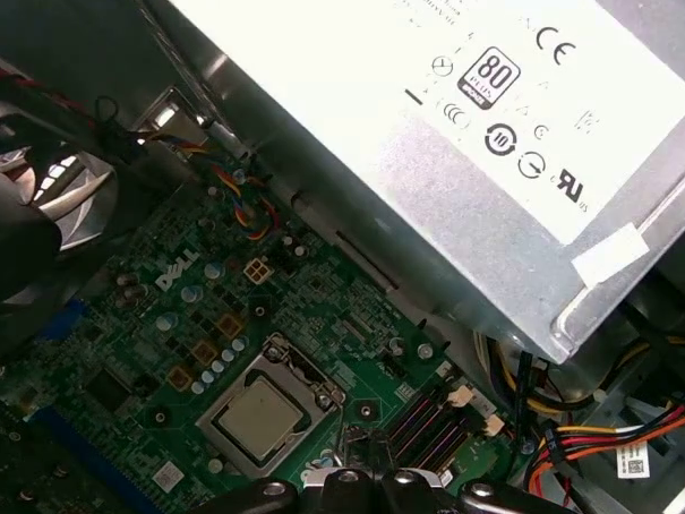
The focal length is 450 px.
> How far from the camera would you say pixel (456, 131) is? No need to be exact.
Depth: 9 centimeters.
